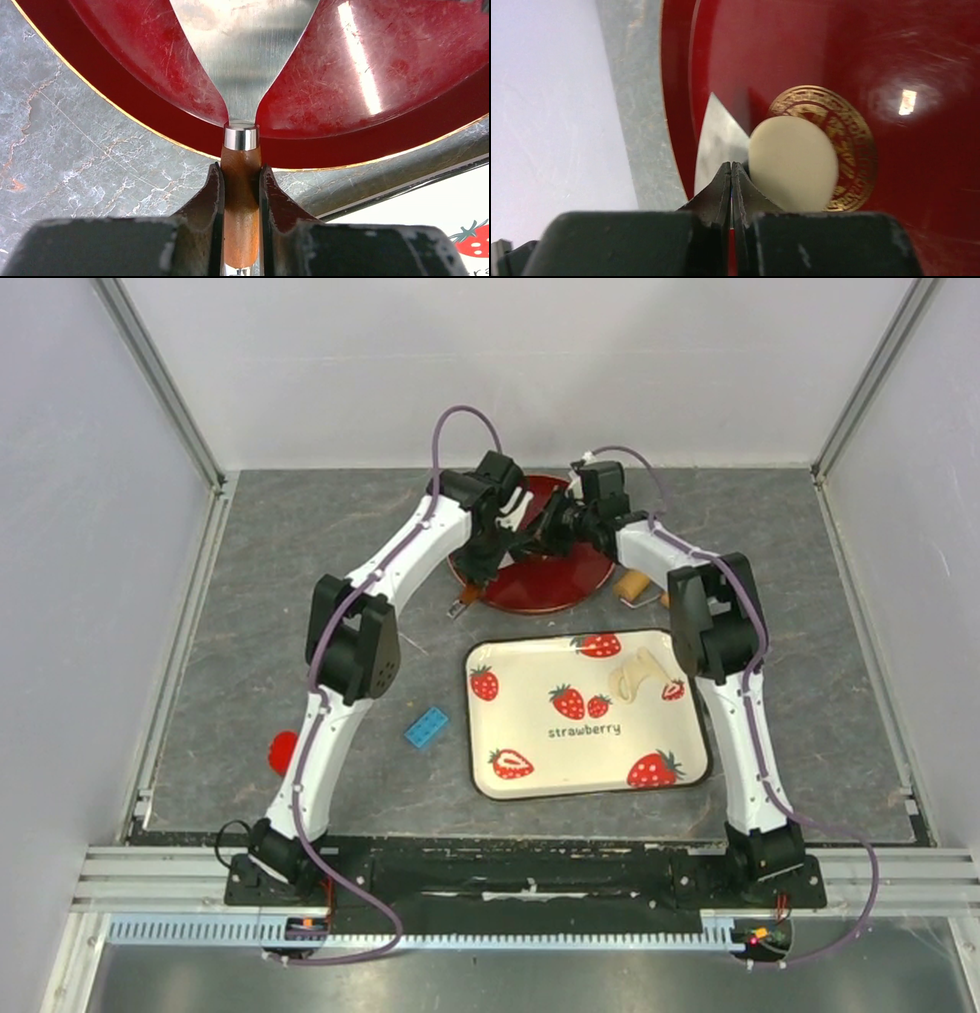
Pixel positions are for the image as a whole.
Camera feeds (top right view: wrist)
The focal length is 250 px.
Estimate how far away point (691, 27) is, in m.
0.205
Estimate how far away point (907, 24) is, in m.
0.085
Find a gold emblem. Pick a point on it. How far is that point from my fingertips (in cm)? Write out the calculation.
Where the fingertips would meet: at (732, 168), depth ~ 14.9 cm
Gold emblem: at (851, 143), depth ~ 11.3 cm
Forward = object depth - fingertip depth = 11.3 - 14.9 = -3.6 cm
Right of the fingertips ~ 5.4 cm
Down from the fingertips ~ -1.5 cm
Total distance = sqrt(forward**2 + right**2 + down**2) = sqrt((-3.6)**2 + 5.4**2 + (-1.5)**2) = 6.7 cm
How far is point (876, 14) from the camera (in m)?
0.092
